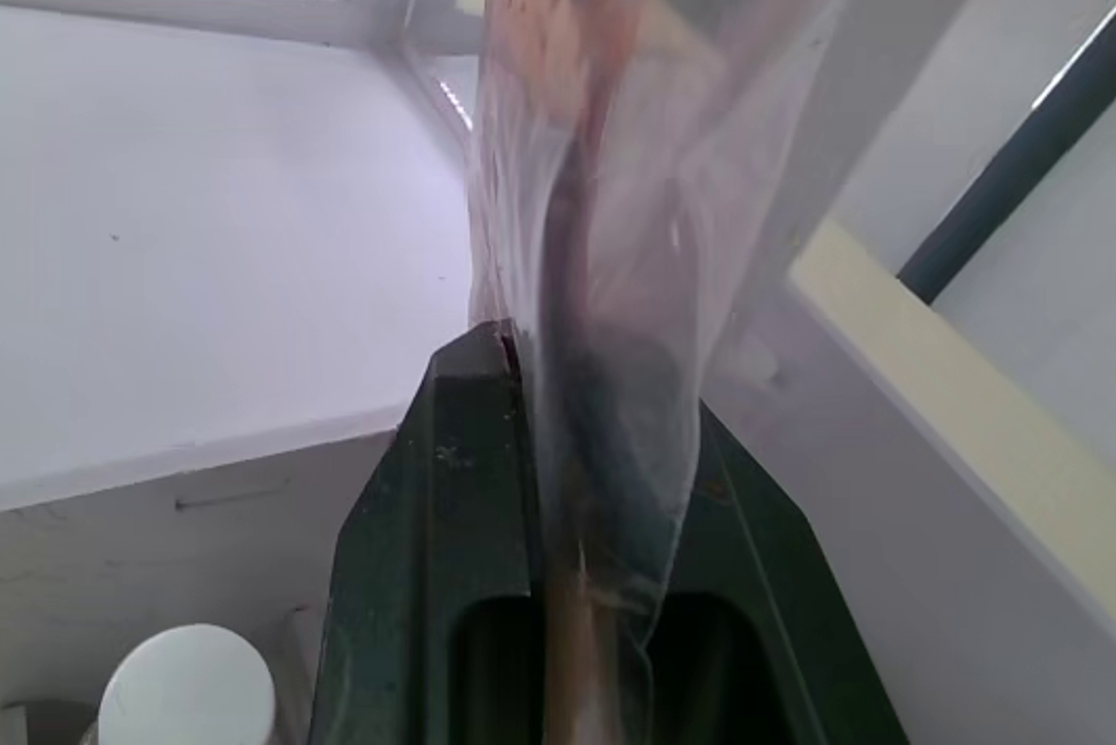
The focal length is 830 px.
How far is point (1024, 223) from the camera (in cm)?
63.3
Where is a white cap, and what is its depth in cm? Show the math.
Pixel: (191, 704)
Edges: (101, 704), (273, 704)
Apparent span = 273 - 101 = 172 px
Actual span ≈ 2.2 cm
Distance from the camera = focal length · actual span / apparent span = 830 · 2.2 / 172 = 10.6 cm
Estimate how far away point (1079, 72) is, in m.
0.59
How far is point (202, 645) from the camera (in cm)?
11.3
